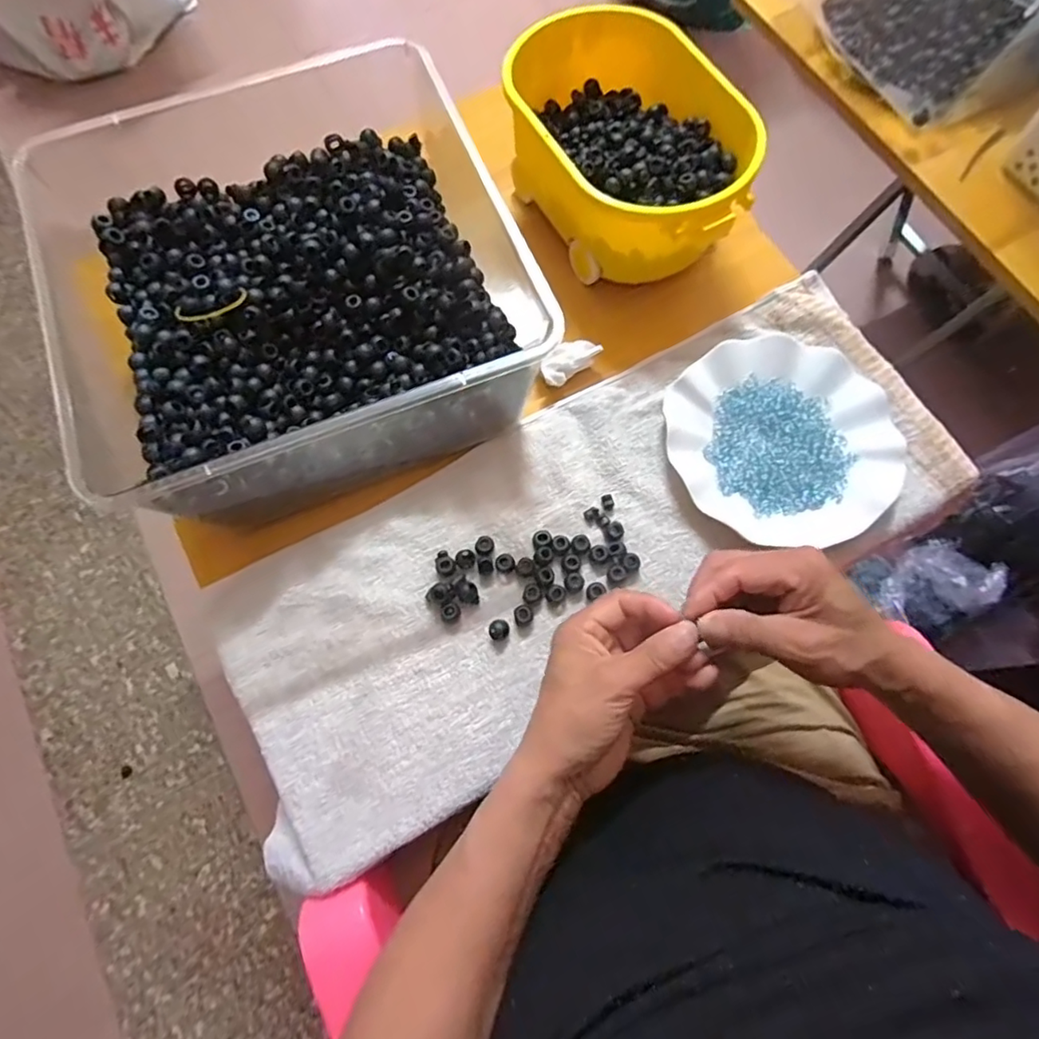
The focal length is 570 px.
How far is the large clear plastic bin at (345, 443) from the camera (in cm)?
44.8
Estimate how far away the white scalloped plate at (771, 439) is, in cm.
47.1
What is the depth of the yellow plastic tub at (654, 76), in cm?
50.2
